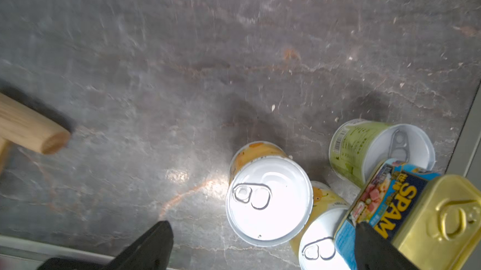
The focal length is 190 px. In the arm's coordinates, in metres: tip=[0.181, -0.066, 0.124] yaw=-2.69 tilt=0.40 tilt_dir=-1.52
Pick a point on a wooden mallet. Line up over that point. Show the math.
Wooden mallet: at (41, 141)
Spot straight below the gripper: (247, 185)
Gap right in the image ≈ -0.173 m
Gap up in the image ≈ 0.033 m
Image right, in the arm's axes = (cos(yaw), sin(yaw)) = (cos(-2.69), sin(-2.69)) = (-0.900, -0.436)
Image up, in the arm's axes = (-sin(yaw), cos(yaw)) = (0.436, -0.900)
Move = gap right × image right + gap up × image up = -0.173 × (-0.900, -0.436) + 0.033 × (0.436, -0.900) = (0.170, 0.046) m
Goal = tip + move = (0.181, -0.066) + (0.170, 0.046) = (0.351, -0.020) m
Length of the move = √(0.170² + 0.046²) = 0.176 m
Lined up before moving (within 0.02 m)? 0.176 ≥ 0.02, so no
